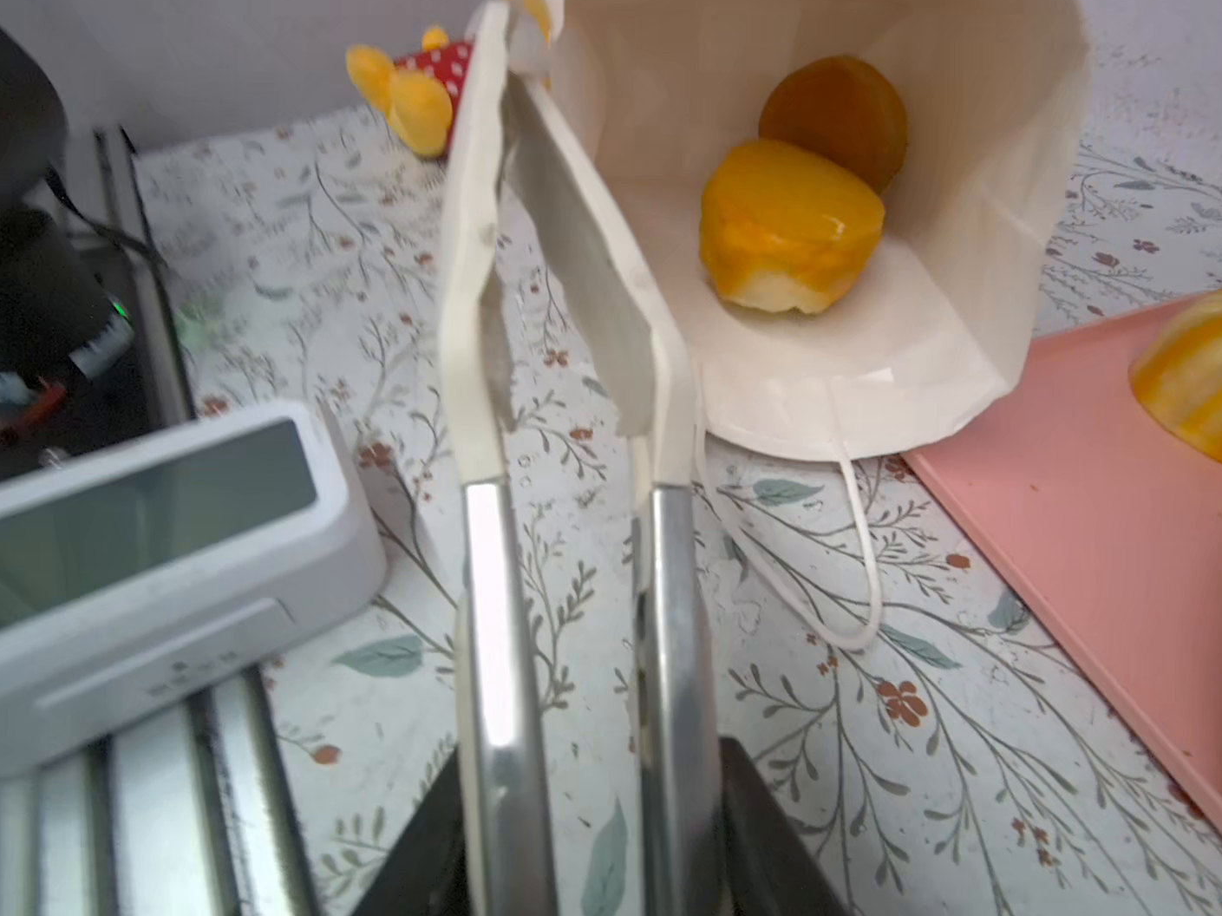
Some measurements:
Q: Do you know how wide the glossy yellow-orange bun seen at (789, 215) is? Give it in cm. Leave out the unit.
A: 8.3
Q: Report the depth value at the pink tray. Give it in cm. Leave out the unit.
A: 26.3
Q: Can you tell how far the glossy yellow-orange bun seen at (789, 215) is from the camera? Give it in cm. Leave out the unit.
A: 27.5
